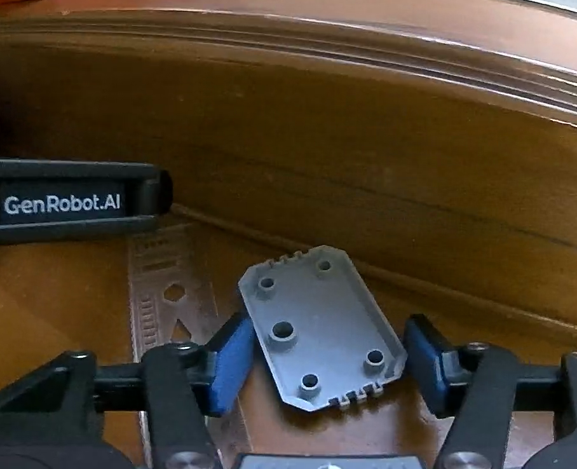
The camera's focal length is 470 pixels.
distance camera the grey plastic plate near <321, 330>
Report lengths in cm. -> Approx. 14.8 centimeters.
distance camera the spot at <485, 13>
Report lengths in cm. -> Approx. 16.9 centimeters.
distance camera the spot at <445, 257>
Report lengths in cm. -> Approx. 17.2 centimeters.
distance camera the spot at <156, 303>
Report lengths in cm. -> Approx. 19.3 centimeters.
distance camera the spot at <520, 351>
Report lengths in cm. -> Approx. 16.1 centimeters.
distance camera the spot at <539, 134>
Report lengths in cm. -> Approx. 12.7 centimeters.
